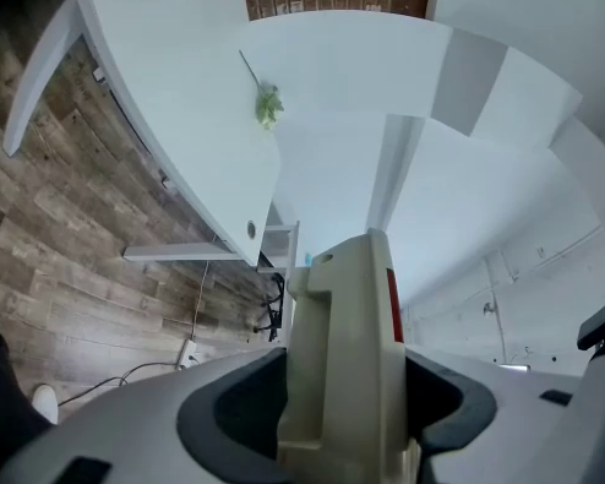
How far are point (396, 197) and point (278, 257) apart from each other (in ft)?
5.436

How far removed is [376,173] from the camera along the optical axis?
3.417ft

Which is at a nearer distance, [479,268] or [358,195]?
[358,195]

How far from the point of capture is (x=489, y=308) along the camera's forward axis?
1431mm

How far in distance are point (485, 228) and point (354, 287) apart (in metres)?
1.911

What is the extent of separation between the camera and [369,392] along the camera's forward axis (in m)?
0.064

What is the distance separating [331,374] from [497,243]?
229.7 cm

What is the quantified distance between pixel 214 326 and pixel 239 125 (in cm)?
147.6

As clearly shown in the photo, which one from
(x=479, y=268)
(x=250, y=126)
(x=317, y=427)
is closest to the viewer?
(x=317, y=427)

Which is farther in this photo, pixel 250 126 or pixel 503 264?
pixel 503 264

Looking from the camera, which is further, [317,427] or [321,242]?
[321,242]

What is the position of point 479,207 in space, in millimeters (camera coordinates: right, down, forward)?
(1316, -300, 1015)

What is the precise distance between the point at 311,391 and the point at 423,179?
1.247 meters

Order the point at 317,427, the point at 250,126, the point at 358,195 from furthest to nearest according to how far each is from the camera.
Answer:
the point at 358,195
the point at 250,126
the point at 317,427

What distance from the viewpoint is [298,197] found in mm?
1305

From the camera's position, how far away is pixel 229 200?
1.625ft

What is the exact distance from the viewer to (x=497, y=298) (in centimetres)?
134.6

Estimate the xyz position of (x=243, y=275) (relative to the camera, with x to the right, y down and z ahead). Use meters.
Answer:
(-0.647, 0.349, 1.990)

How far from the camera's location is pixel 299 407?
8.3 cm

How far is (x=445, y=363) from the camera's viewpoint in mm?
57

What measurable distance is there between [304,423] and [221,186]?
487 millimetres

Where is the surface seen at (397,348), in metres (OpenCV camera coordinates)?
(0.044, 0.051, 0.072)

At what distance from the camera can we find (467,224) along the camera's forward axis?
3.886 feet
